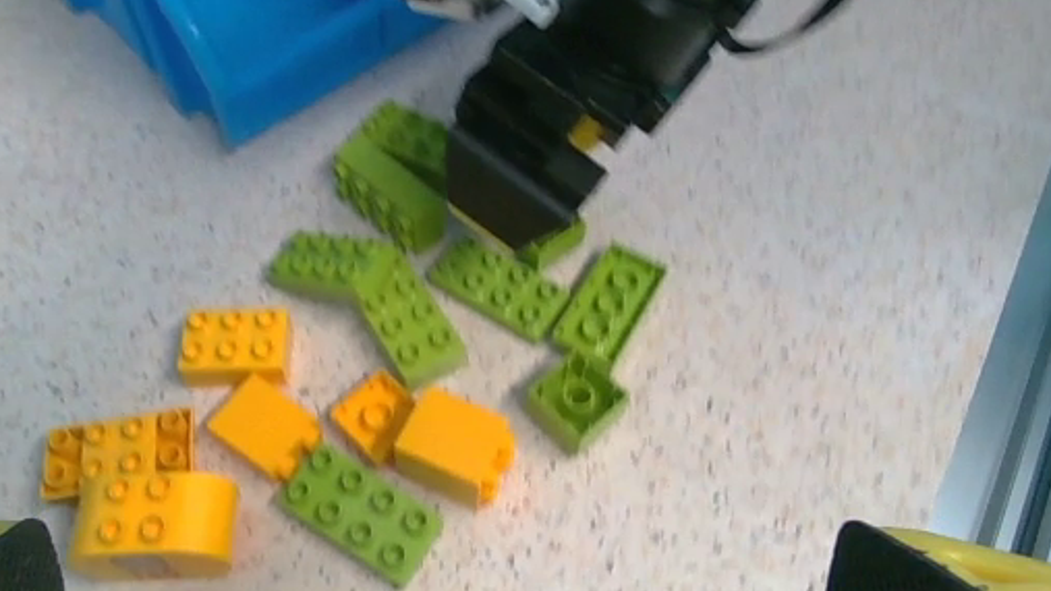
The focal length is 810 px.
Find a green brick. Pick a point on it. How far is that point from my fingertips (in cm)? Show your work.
Where the fingertips would meet: at (442, 567), depth: about 9.3 cm
Green brick: at (341, 498), depth: about 33.5 cm
Ahead = object depth - fingertip depth = 33.5 - 9.3 = 24.2 cm
Right of the fingertips: about -3.9 cm
Down from the fingertips: about 6.0 cm
Straight-line distance = sqrt(ahead^2 + right^2 + down^2) = sqrt(24.2^2 + (-3.9)^2 + 6.0^2) = 25.2 cm
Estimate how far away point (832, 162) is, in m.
0.446
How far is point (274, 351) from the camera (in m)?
0.365
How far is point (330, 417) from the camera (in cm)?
35.6
